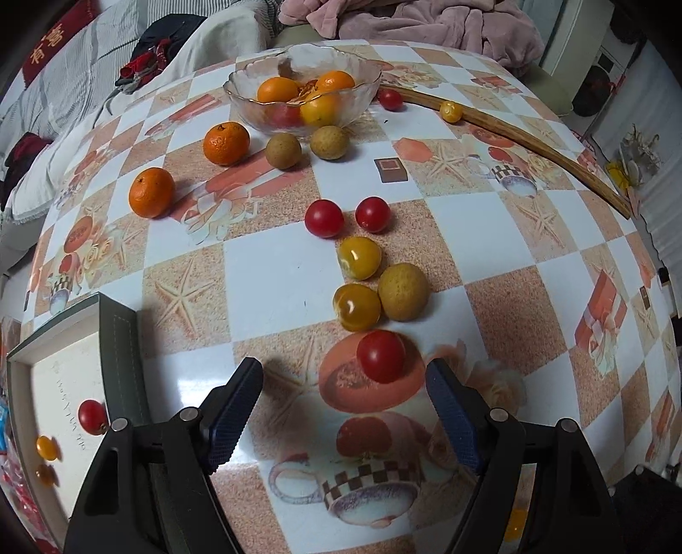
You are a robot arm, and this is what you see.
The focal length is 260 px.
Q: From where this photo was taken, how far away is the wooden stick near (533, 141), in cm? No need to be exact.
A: 19 cm
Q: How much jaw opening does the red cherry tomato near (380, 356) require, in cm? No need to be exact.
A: 2 cm
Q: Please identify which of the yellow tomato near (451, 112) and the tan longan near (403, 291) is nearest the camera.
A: the tan longan
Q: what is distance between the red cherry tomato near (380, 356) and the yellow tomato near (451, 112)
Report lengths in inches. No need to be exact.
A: 9 in
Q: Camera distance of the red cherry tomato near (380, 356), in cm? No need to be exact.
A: 11 cm
